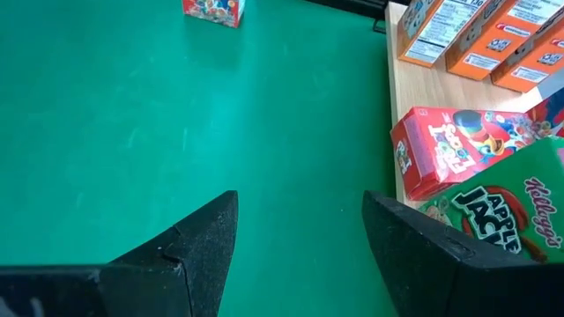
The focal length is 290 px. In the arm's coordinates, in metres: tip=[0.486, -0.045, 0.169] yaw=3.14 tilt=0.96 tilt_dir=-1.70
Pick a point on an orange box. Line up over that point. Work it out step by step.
Orange box: at (435, 18)
Spot straight below the gripper: (260, 282)
Offset right in the image: about 0.154 m
Offset up in the image: about 0.230 m
Image right, in the arm's axes = (cos(yaw), sin(yaw)) = (cos(3.14), sin(3.14)) = (-1.000, 0.002)
Image up, in the arm's axes = (-sin(yaw), cos(yaw)) = (-0.002, -1.000)
Move = offset right * image right + offset up * image up = 0.154 * (-1.000, 0.002) + 0.230 * (-0.002, -1.000) = (-0.154, -0.230) m
New position = tip + move = (0.486, -0.045) + (-0.154, -0.230) = (0.332, -0.275) m
Length of the move = sqrt((-0.154)^2 + (-0.230)^2) = 0.277 m
Lined up before the move (within 0.02 m)? 0.277 >= 0.02, so no
